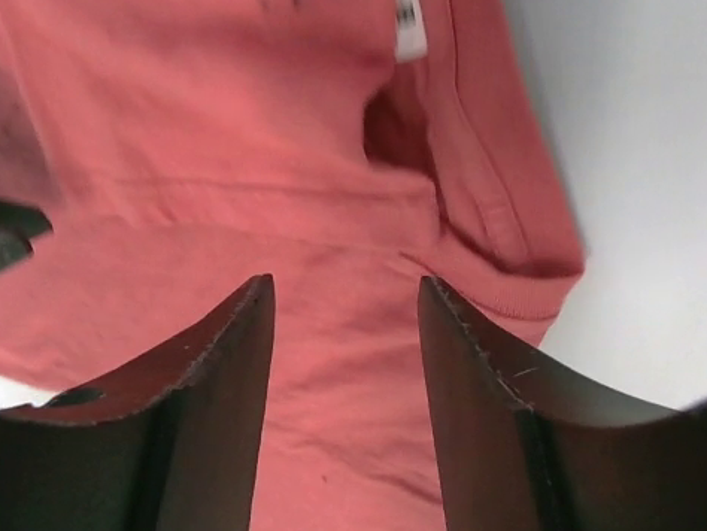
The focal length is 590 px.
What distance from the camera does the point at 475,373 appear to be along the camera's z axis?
92mm

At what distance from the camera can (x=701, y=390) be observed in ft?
0.70

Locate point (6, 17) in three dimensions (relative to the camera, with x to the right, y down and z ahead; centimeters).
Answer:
(-17.0, -12.1, 26.2)

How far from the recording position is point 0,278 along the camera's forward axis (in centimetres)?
36.4

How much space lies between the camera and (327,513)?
32.8cm

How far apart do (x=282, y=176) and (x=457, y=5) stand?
4.06 inches

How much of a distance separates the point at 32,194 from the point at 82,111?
0.254ft

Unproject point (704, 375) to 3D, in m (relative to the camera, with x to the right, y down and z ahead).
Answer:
(0.133, 0.041, 0.210)

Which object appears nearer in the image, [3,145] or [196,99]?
[196,99]

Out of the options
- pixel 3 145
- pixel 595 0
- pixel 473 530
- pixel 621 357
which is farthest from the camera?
pixel 3 145

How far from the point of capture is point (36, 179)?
31.3 cm

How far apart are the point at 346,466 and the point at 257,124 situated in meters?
0.19

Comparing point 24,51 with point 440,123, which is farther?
point 24,51

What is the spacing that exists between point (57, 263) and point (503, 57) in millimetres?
283

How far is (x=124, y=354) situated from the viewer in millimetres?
345

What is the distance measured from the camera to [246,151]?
24.1cm

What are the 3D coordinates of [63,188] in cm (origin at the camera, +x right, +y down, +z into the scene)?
(-16.1, -4.3, 30.5)

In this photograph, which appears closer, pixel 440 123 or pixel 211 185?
pixel 440 123

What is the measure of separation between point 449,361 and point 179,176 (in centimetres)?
19.7

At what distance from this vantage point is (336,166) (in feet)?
0.72

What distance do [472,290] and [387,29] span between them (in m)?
0.10

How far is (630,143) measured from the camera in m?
0.18

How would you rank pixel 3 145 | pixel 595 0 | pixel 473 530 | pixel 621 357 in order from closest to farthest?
pixel 473 530 → pixel 595 0 → pixel 621 357 → pixel 3 145
